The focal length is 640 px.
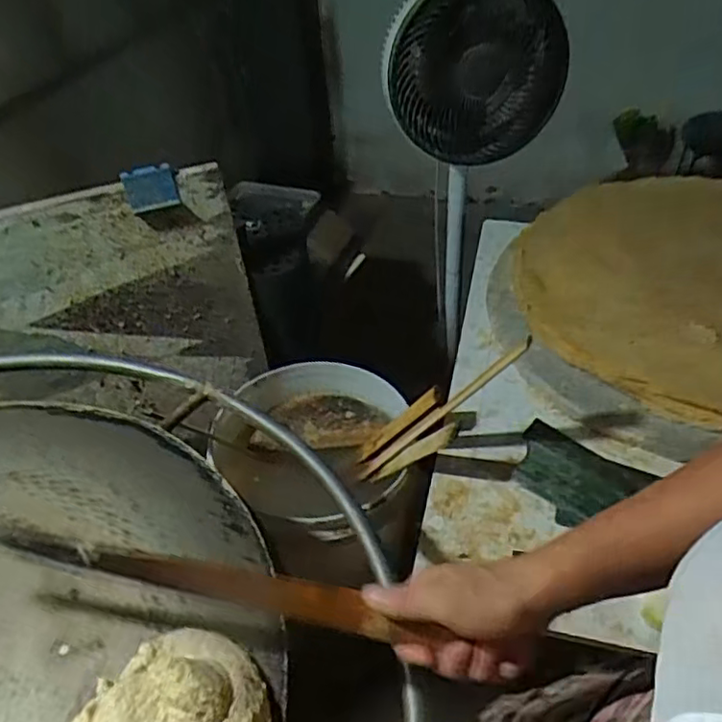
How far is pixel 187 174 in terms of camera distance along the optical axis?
896 mm

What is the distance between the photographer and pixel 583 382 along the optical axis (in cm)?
89.5

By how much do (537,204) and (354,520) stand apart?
203.5 cm

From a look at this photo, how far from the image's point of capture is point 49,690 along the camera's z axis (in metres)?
0.48

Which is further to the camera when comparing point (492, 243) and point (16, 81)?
point (16, 81)

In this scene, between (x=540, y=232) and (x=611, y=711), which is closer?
(x=611, y=711)

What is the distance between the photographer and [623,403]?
0.86 m

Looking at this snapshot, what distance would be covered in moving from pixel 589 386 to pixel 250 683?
61.6 centimetres

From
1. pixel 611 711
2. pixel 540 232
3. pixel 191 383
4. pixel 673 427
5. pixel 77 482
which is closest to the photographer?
pixel 611 711

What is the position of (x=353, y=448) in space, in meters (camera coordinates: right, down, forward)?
(-0.011, 0.128, 0.930)

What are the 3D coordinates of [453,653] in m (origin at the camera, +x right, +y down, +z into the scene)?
(0.062, 0.195, 0.424)

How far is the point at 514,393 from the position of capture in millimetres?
907

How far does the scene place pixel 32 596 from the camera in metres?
0.53

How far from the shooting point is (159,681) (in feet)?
1.43

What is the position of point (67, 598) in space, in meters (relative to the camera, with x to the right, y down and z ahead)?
(-0.244, 0.198, 0.530)

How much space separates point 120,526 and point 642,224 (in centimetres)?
97.5

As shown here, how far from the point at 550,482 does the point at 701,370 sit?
11.65 inches

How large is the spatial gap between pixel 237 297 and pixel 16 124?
41.18 inches

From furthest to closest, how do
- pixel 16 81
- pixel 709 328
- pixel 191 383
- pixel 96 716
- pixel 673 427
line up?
pixel 16 81 → pixel 709 328 → pixel 673 427 → pixel 191 383 → pixel 96 716

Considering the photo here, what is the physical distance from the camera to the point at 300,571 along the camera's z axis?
854mm

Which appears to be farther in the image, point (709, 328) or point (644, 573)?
point (709, 328)

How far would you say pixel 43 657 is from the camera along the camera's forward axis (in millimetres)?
495

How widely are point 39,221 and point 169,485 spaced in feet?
1.53
